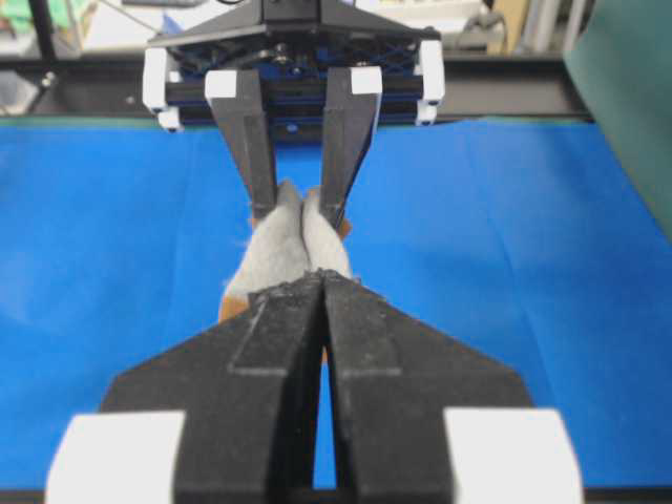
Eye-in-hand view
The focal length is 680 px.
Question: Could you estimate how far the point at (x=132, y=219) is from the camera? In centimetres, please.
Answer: 62.2 cm.

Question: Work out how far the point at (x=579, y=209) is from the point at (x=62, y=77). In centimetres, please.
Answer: 62.9 cm.

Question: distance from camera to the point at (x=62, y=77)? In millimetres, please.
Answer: 847 mm.

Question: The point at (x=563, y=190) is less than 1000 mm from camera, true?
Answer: Yes.

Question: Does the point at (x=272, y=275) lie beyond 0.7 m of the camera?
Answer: No.

